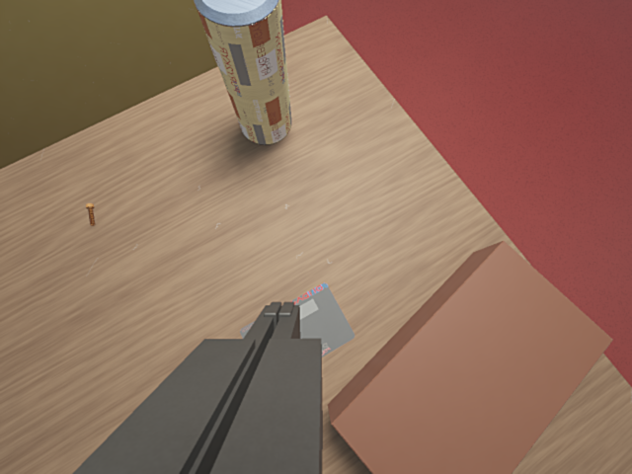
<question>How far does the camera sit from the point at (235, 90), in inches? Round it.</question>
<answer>Around 9 in.</answer>
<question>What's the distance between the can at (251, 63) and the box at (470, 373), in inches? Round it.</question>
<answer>10 in or so.</answer>
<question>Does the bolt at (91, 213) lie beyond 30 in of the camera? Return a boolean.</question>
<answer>false</answer>
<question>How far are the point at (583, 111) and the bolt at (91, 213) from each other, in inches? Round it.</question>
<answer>It comes to 73 in.</answer>
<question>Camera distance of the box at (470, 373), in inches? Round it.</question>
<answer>That's 8 in.</answer>
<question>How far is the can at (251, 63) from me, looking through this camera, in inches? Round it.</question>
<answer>That's 8 in.</answer>
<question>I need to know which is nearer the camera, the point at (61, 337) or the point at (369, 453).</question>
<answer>That would be the point at (369, 453).</answer>
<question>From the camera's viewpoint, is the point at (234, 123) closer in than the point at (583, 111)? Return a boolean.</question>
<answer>true</answer>
